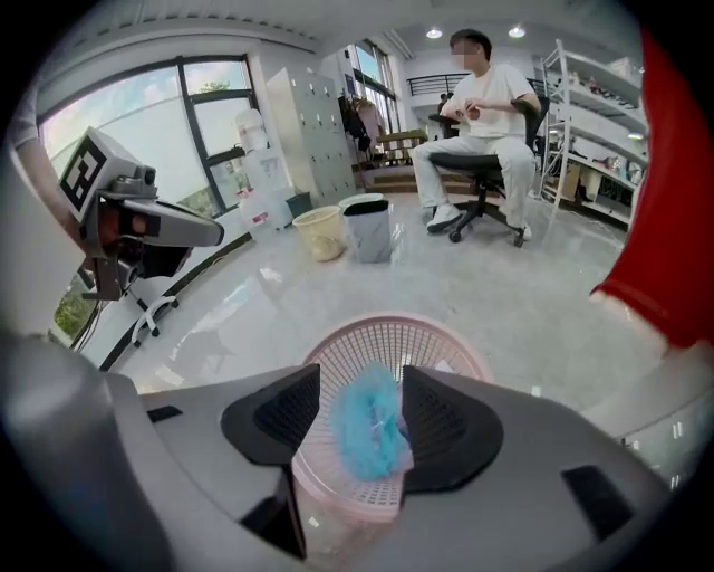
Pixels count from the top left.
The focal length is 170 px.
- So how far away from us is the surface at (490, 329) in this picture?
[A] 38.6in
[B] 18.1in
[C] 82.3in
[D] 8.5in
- B
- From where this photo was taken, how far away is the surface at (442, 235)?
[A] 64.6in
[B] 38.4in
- B
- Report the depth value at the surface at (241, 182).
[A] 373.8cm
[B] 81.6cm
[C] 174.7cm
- C
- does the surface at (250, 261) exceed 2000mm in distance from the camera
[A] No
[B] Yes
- A
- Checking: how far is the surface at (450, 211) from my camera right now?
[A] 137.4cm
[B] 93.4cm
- B
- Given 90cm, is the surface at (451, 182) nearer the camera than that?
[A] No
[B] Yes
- A
